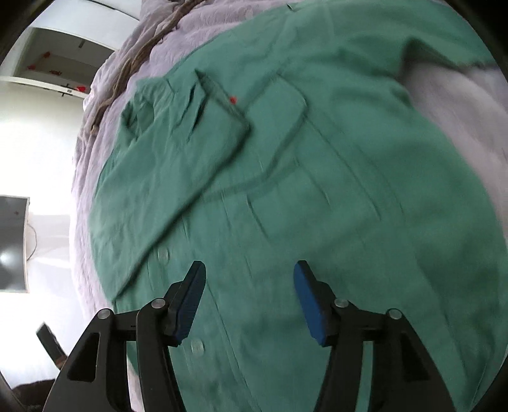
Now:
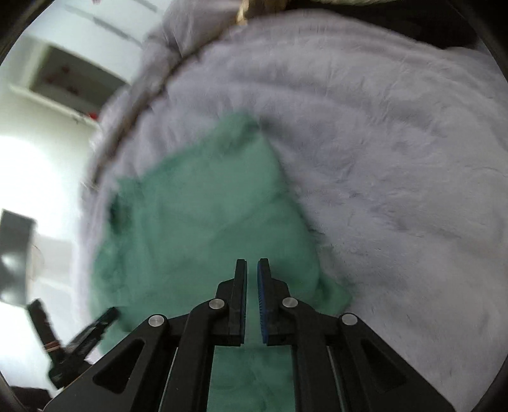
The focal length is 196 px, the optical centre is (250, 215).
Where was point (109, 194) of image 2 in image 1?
[116, 118]
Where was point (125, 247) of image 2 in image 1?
[143, 135]
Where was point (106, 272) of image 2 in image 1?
[114, 175]
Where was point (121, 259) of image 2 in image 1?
[137, 149]
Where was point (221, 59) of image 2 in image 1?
out of view
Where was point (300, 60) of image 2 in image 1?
out of view
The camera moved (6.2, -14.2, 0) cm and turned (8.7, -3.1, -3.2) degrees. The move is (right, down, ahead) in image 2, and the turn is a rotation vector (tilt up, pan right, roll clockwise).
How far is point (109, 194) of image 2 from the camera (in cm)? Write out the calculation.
Same point in image 1: (116, 118)
Lens distortion: too large to triangulate
Depth by eye ~ 39.4 cm
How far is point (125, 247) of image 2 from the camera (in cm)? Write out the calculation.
Same point in image 1: (143, 135)
Lens distortion: too large to triangulate
Depth by eye ~ 26.8 cm
